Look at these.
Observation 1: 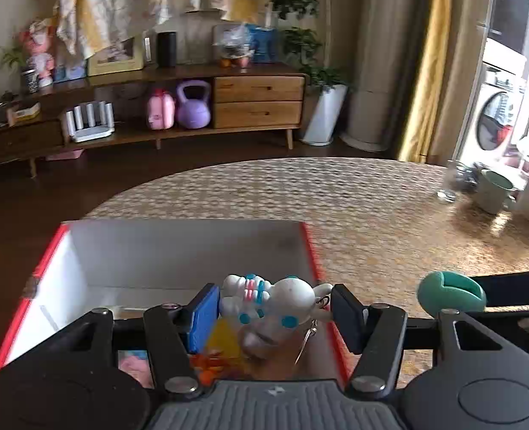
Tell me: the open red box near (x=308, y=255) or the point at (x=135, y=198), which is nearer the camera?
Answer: The open red box near (x=308, y=255).
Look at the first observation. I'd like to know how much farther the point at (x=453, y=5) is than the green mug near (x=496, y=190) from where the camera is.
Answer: 0.76 m.
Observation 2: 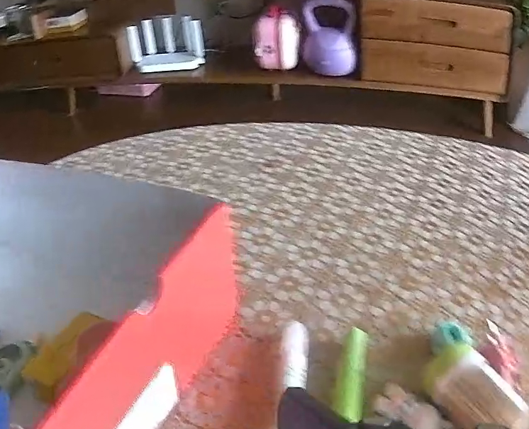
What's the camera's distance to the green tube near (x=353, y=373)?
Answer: 0.35 m.
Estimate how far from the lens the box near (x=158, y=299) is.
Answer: 0.30 m.
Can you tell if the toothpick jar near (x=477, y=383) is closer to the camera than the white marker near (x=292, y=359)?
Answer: Yes.
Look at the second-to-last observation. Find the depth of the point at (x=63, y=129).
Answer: 1.43 m.
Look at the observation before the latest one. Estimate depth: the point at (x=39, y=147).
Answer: 1.41 m.
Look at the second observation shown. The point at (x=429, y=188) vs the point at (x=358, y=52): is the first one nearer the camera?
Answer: Yes.
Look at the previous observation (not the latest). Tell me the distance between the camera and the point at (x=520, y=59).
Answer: 1.60 m.
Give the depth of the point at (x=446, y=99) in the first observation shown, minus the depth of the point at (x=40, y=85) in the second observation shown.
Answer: -0.29 m.
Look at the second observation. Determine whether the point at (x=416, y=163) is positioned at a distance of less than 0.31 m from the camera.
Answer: No.
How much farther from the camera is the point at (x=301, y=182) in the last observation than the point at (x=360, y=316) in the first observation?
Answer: 0.49 m.
